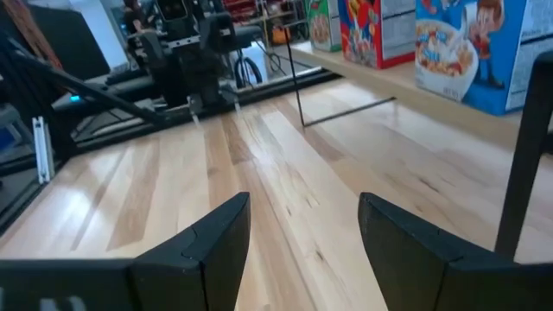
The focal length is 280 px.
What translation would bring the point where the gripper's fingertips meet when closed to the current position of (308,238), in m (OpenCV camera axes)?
(0.019, 0.065, 0.179)

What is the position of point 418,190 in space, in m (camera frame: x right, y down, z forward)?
(0.159, 0.037, 0.315)

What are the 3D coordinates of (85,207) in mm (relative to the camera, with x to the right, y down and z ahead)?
(-297, 77, 422)

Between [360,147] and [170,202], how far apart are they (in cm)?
28.7

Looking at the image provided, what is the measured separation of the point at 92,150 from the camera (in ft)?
2.03

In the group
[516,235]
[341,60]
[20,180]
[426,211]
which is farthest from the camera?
[20,180]

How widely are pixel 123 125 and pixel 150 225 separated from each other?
46.5cm

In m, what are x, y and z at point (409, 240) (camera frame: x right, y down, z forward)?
(0.033, 0.021, 0.071)

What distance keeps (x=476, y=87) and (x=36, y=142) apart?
77.0 cm

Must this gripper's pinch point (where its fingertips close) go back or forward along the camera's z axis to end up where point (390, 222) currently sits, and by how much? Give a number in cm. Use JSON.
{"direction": "back", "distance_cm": 3.0}

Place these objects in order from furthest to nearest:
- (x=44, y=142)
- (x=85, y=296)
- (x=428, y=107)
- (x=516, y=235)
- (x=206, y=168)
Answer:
(x=44, y=142) > (x=206, y=168) > (x=428, y=107) > (x=516, y=235) > (x=85, y=296)

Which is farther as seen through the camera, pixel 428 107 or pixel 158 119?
pixel 158 119

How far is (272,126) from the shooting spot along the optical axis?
540 millimetres

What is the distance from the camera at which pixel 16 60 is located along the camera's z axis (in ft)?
1.87

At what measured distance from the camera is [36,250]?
1.135 ft

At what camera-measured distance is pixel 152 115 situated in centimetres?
67.5

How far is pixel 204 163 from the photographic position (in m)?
0.47

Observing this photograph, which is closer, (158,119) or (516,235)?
(516,235)

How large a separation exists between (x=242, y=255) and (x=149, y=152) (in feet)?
1.72

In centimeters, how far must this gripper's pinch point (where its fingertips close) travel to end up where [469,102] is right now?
12.0

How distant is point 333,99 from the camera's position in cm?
59.2

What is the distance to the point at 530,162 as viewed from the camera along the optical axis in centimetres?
13.2

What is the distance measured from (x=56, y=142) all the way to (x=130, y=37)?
0.37m

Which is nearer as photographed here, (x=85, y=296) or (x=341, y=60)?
(x=85, y=296)

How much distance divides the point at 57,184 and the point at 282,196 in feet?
1.46

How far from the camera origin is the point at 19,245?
1.220 feet

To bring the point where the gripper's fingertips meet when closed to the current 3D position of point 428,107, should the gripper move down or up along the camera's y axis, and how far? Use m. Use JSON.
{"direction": "up", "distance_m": 0.052}
